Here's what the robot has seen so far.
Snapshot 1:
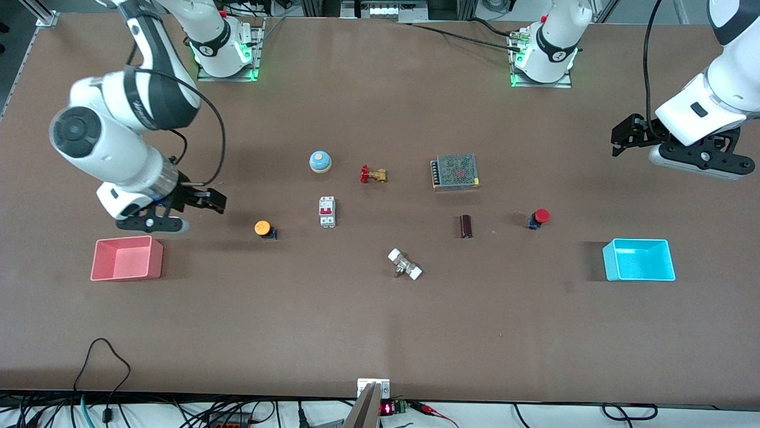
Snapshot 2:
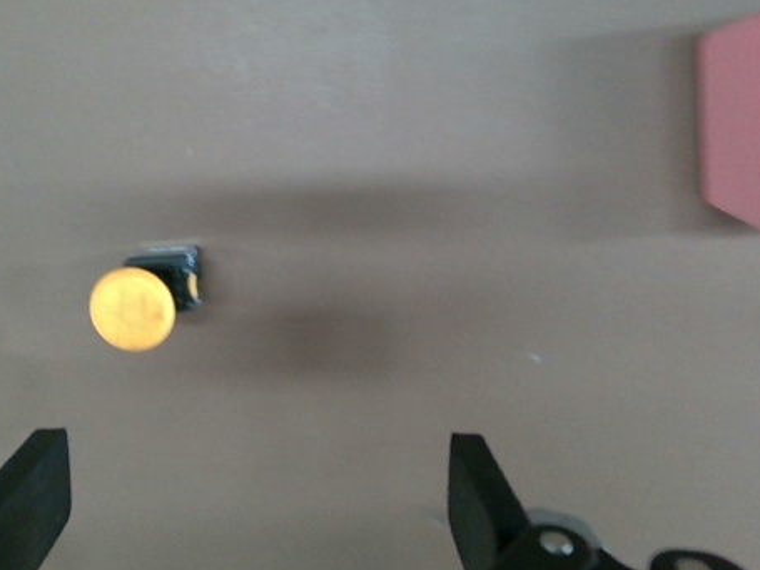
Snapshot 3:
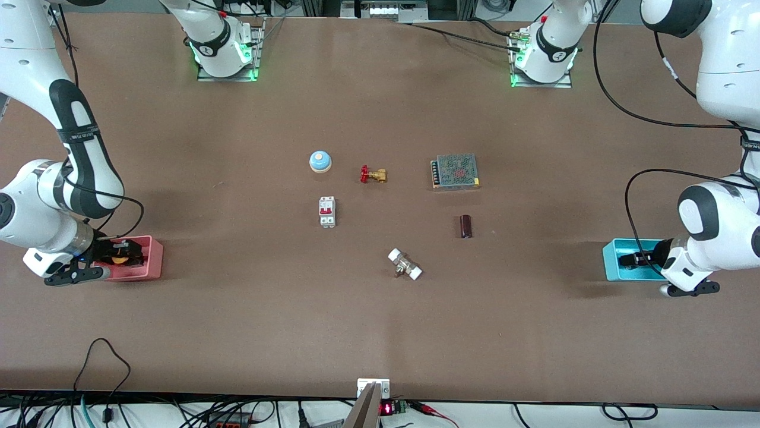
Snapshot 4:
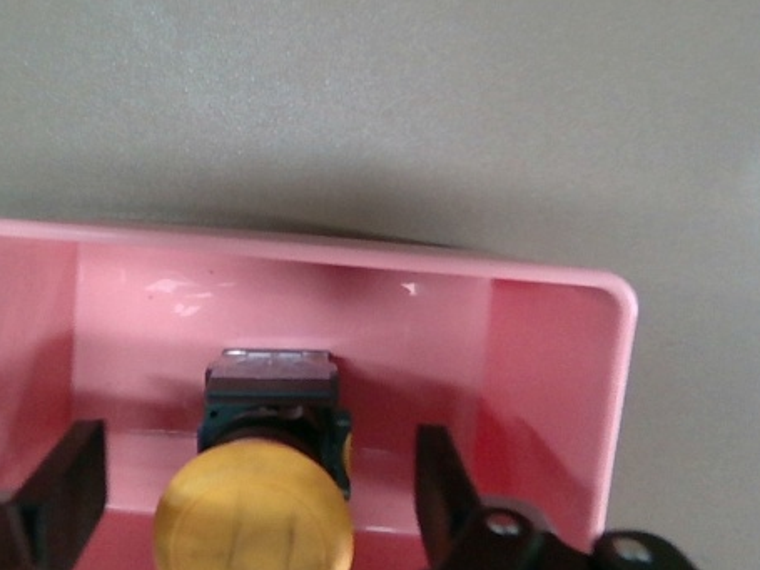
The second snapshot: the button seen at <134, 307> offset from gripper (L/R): Left: 6.7 centimeters
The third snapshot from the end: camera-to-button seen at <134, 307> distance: 29.4 centimeters
